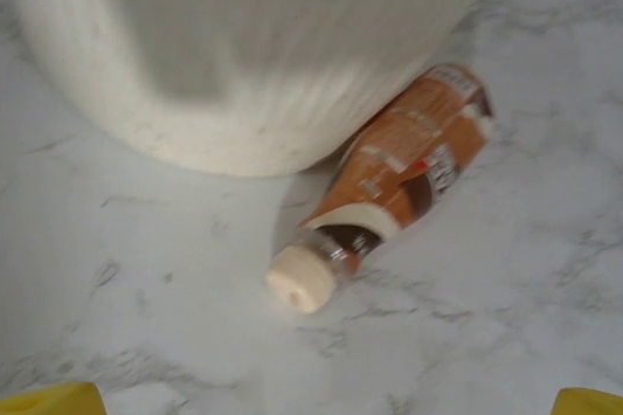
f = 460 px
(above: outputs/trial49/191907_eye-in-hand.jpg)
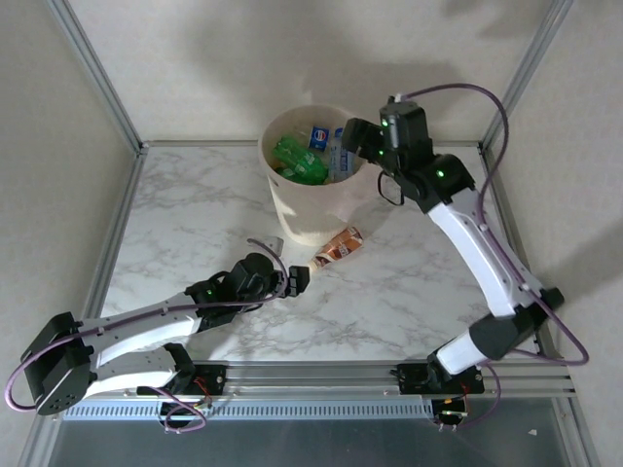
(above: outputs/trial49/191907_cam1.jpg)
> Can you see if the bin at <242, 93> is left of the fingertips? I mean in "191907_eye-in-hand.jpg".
Yes.
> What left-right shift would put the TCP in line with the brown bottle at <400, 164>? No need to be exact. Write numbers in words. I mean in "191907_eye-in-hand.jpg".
Right: four centimetres.
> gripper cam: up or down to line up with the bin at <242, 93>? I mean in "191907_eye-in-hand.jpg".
Up.
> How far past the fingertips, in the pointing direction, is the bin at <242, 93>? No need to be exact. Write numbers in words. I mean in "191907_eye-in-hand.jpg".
Thirteen centimetres.
